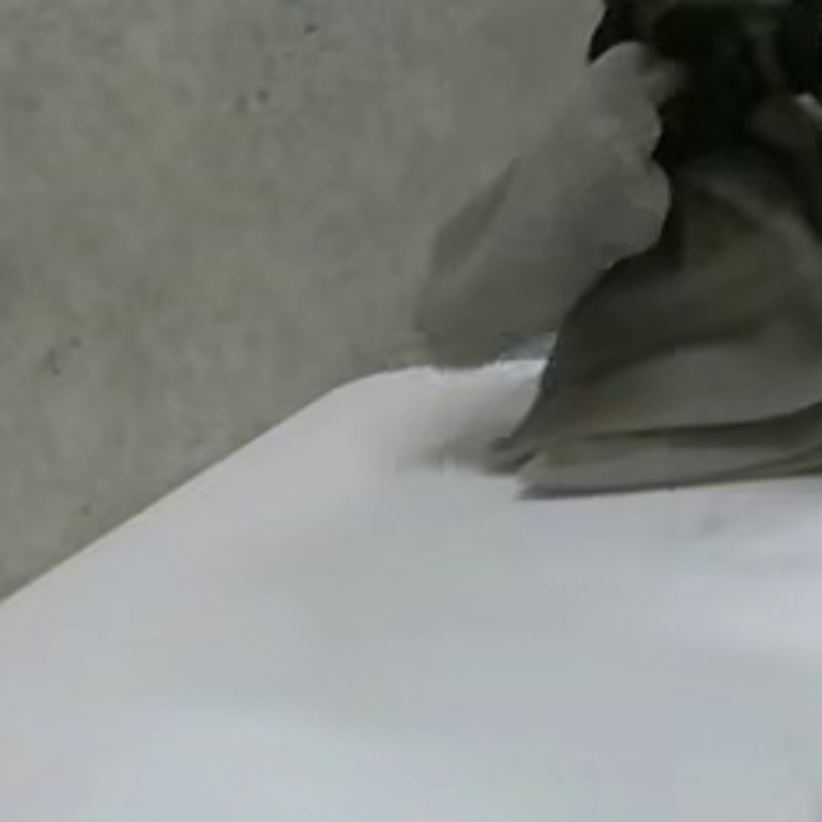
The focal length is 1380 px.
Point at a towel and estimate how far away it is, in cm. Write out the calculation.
Position in the image: (743, 334)
Edge pixels: (649, 54), (695, 482)
Size in the image = √((695 - 649)² + (482 - 54)²) = 430 px
Actual size ≈ 19.2 cm
Depth = focal length · actual size / size in the image = 1380 · 19.2 / 430 = 61.6 cm
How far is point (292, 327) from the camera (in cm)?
94.3
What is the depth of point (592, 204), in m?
0.597
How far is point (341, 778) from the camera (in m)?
0.461
